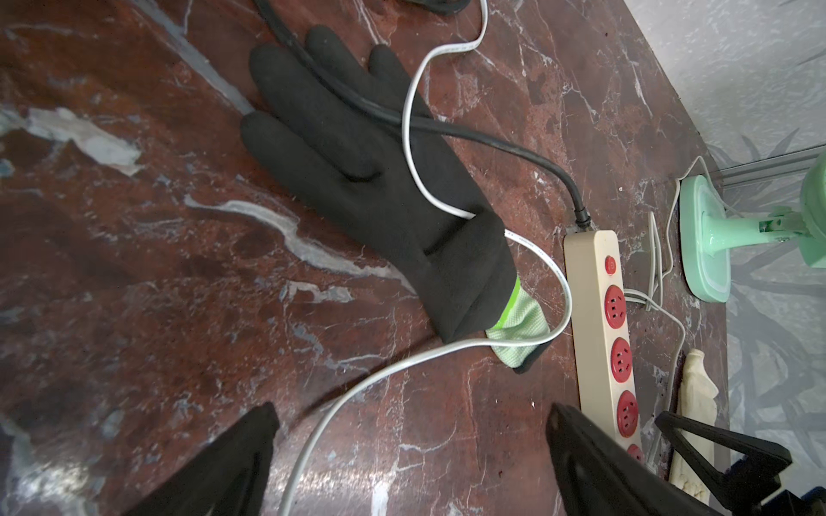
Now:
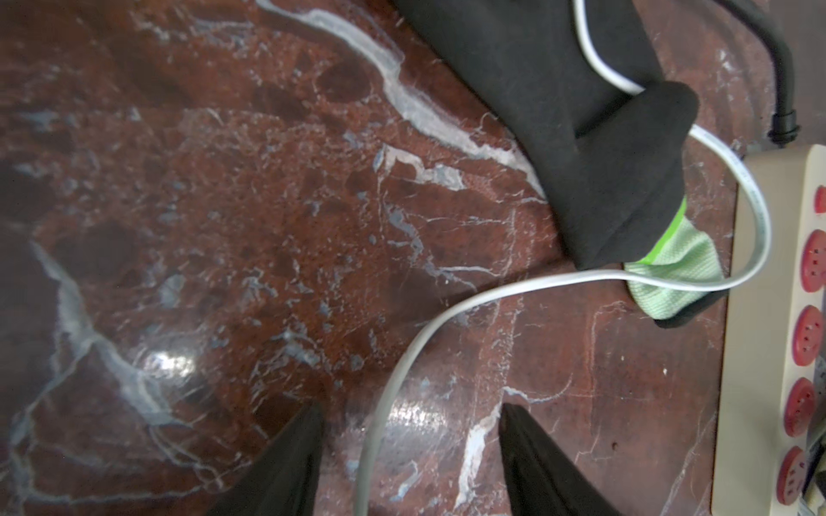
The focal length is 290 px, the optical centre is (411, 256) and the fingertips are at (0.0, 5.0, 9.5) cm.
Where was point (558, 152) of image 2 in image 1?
[415, 268]
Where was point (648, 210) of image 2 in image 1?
[488, 293]
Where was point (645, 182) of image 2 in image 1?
[477, 280]
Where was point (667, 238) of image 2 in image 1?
[511, 308]
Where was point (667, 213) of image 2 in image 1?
[504, 292]
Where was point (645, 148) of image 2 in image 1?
[472, 260]
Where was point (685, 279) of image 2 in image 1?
[524, 337]
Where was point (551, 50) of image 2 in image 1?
[399, 208]
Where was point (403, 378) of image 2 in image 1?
[310, 454]
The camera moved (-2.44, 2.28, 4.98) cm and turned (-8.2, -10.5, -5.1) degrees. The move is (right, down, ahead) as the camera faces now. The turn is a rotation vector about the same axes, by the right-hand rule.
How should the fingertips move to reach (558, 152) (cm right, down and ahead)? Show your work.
Same point in image 1: (415, 268)
Lens distortion: small
Corrected for the turn = (415, 268) rotated by (8.2, 10.5, 5.1) degrees = (470, 229)
Shift in x = 470 - 558 = -88 px
Pixels from centre = 470 - 411 = 59 px
Depth = (focal length · move right - pixels from centre · move ahead) / shift = (290 · (-2.44) - 59 · 4.98) / (-88) = (-707.6 - 293.82) / (-88) = -1001.42 / (-88) = 11.4 cm
Right of the camera ≈ 5.8 cm
Down from the camera ≈ -3.8 cm
From the fingertips = (right, down, depth) - fingertips = (5.8, -3.8, 11.4) - (0.0, 5.0, 9.5) = (5.8, -8.8, 1.9) cm
Is that point where the fingertips would close? no
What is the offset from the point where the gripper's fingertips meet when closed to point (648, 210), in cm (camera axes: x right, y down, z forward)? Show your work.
Same point in image 1: (488, 293)
Lens distortion: small
Corrected for the turn = (488, 293) rotated by (8.2, 10.5, 5.1) degrees = (545, 262)
Shift in x = 545 - 648 = -103 px
Pixels from centre = 545 - 411 = 134 px
Depth = (focal length · move right - pixels from centre · move ahead) / shift = (290 · (-2.44) - 134 · 4.98) / (-103) = (-707.6 - 667.32) / (-103) = -1374.92 / (-103) = 13.3 cm
Right of the camera = (x - centre x) · depth / focal length = (648 - 411) · 13.3 / 290 = 10.9 cm
Down from the camera = (y - centre y) · depth / focal length = (210 - 256) · 13.3 / 290 = -2.1 cm
From the fingertips = (right, down, depth) - fingertips = (10.9, -2.1, 13.3) - (0.0, 5.0, 9.5) = (10.9, -7.1, 3.8) cm
Is that point where the fingertips would close? no
